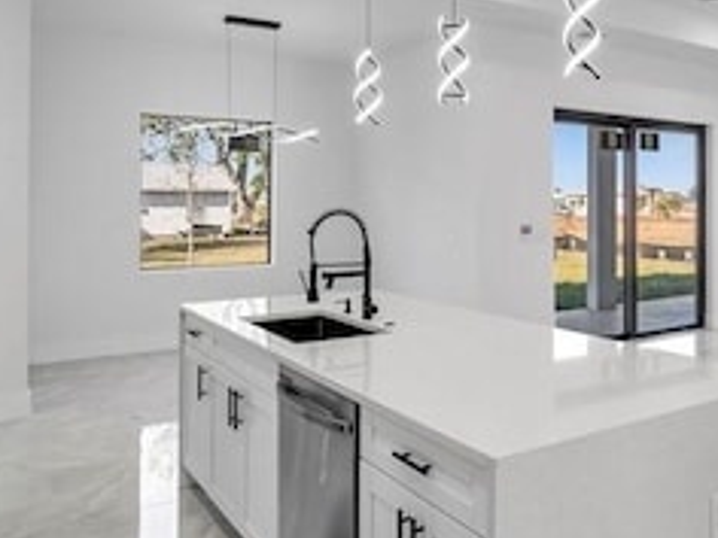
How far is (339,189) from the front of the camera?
27.1ft

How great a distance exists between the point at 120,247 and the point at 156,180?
0.71m

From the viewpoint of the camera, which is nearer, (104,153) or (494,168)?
(494,168)

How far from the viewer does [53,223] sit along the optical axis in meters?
7.26

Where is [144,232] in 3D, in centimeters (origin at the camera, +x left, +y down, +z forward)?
(189, -40, 765)

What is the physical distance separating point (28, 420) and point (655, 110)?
578 cm

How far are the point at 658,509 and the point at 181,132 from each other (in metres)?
6.71

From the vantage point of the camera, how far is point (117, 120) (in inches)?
291

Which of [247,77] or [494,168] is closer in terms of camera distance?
[494,168]

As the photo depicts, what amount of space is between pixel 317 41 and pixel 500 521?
6.27m

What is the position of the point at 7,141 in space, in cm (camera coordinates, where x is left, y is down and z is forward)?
(212, -85, 527)

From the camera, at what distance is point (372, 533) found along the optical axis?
2038mm

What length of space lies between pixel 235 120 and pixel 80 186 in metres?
1.52

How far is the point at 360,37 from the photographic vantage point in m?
6.82

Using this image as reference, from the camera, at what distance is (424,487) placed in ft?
5.80

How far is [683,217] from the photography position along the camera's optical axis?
24.3 ft

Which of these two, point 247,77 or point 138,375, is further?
point 247,77

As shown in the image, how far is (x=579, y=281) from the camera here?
700 centimetres

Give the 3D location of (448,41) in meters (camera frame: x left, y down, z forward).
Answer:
(-0.43, -1.04, 3.30)

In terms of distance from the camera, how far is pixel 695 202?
750 cm

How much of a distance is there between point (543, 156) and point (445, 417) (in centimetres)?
505
